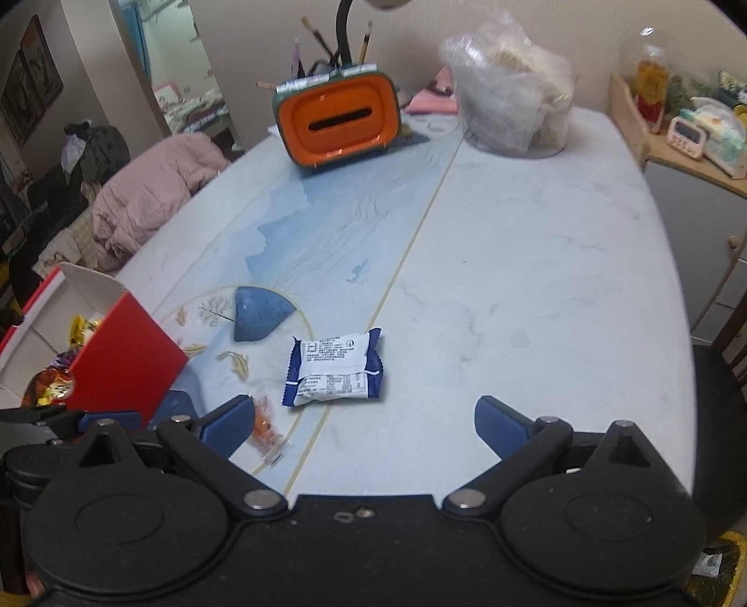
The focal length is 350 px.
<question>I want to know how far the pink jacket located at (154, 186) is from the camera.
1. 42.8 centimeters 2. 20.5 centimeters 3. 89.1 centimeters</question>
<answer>3</answer>
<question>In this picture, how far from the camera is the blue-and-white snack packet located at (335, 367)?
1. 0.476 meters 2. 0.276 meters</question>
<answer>2</answer>
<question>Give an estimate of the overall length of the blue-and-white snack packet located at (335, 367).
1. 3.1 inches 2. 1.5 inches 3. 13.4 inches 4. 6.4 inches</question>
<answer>1</answer>
